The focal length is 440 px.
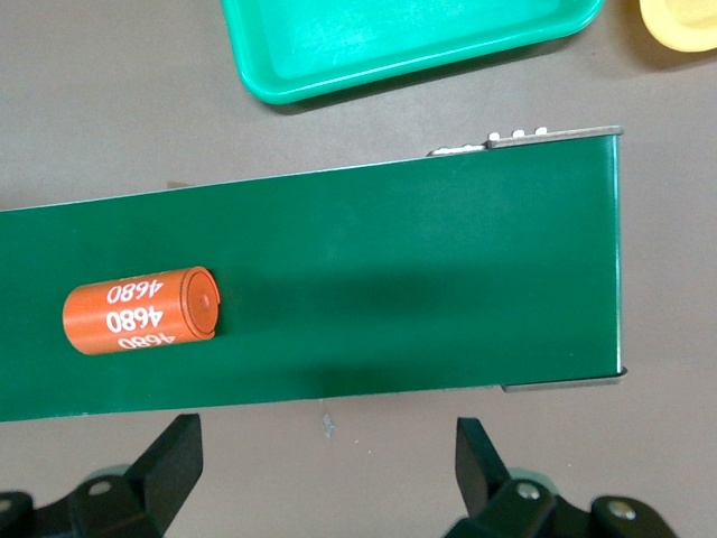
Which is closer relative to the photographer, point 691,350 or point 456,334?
point 456,334

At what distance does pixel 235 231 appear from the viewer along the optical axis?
0.275 metres

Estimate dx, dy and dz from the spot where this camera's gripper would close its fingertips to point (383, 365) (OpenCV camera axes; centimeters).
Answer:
(2.5, 0.2, 11.8)

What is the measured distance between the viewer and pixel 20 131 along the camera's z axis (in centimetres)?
34.9

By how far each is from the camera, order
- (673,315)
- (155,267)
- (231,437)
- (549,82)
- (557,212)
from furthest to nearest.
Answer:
(231,437) > (673,315) > (549,82) > (155,267) > (557,212)

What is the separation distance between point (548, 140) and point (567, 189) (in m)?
0.032

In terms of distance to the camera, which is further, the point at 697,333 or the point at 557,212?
the point at 697,333

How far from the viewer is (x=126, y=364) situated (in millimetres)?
295

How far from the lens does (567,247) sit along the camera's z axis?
26.5 cm

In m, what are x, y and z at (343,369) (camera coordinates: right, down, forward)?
(-0.012, 0.065, 0.285)

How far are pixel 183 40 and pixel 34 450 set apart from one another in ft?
1.270

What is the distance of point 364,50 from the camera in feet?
1.037

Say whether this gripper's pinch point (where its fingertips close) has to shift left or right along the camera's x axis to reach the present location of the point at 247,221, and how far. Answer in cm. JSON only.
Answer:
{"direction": "left", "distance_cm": 6.1}

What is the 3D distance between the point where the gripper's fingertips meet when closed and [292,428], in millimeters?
231

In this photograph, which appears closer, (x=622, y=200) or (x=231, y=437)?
(x=622, y=200)

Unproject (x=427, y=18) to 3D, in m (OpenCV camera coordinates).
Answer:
(0.048, -0.181, 0.309)

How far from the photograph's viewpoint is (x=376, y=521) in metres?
0.386

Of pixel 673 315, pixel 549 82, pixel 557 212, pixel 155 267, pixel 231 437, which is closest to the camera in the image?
pixel 557 212

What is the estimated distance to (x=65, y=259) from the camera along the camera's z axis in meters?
0.286

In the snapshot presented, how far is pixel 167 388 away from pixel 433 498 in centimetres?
24.3

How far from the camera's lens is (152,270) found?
28.3 centimetres

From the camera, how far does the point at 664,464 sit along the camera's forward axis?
0.356 meters

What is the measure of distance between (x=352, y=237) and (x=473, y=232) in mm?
75

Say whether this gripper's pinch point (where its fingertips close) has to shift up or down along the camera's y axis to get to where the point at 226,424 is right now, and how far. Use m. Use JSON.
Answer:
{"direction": "down", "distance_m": 0.075}

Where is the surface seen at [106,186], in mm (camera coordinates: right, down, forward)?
(-208, -69, 351)

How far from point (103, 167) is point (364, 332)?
0.254 meters

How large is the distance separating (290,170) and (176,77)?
113 mm
